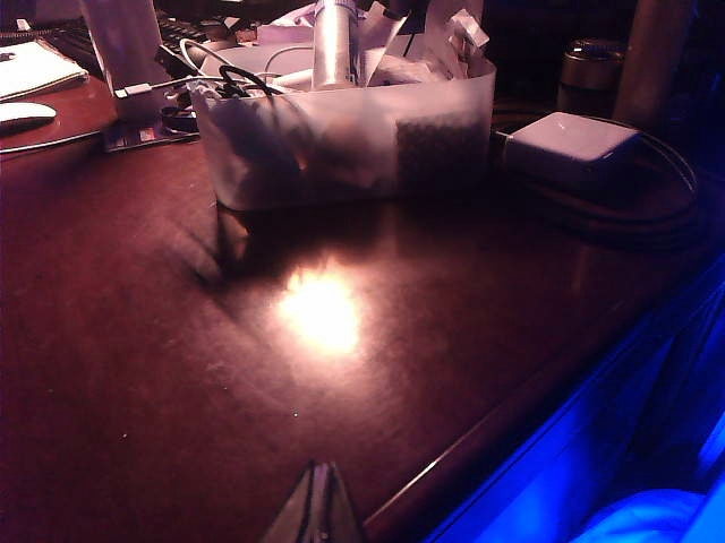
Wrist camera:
**Measure the straight-line distance from the translucent box located at x=351, y=143 to the flat grey block located at x=572, y=143. Spell it out.**
seventeen centimetres

**At what distance from the camera does the flat grey block located at x=572, y=143 appear? Spell it out.**
forty centimetres

**Estimate how far the liquid glue located at x=335, y=45 lies from the point at x=102, y=169 in the physical scene. Spell it out.**
twenty-four centimetres

**So how far away from us is the liquid glue located at x=335, y=45 in this picture? Spell it out.**
forty centimetres

